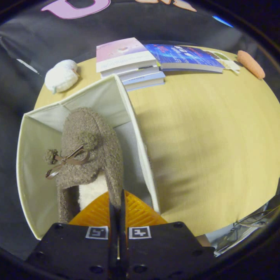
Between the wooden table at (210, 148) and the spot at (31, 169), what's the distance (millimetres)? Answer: 372 millimetres
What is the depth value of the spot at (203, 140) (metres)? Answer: 0.283 metres
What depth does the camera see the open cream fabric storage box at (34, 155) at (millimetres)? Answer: 165 millimetres
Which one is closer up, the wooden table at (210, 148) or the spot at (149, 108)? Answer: The wooden table at (210, 148)
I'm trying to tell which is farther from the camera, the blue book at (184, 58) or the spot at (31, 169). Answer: The blue book at (184, 58)
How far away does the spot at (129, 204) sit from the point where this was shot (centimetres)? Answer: 10.3 centimetres
